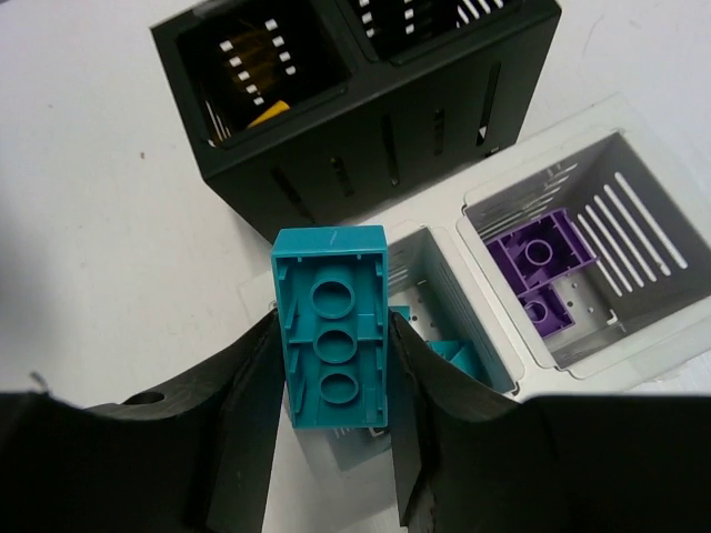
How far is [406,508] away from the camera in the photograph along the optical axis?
0.297 ft

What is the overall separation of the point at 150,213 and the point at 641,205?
0.344 meters

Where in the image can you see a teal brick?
(330, 300)

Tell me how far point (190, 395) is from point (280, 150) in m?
0.157

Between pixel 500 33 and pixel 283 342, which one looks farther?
pixel 500 33

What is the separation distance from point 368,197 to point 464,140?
0.236 ft

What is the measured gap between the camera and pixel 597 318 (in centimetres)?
26.5

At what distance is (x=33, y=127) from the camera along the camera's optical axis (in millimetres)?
405

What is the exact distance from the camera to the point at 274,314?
138 mm

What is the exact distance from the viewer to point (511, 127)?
286 millimetres

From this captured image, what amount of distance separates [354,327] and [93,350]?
0.296m

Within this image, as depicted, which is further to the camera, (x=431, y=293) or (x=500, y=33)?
(x=431, y=293)

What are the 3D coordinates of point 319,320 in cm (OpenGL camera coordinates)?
(-1.1, -1.4, -13.0)

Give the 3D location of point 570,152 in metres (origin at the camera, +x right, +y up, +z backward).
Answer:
(0.091, 0.051, -0.183)

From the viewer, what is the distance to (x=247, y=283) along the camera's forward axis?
7.57 inches

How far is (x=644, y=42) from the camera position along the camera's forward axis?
0.332 meters

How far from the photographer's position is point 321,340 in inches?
5.14

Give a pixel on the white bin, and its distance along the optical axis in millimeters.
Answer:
(656,222), 187 millimeters

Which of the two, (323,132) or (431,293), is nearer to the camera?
(323,132)
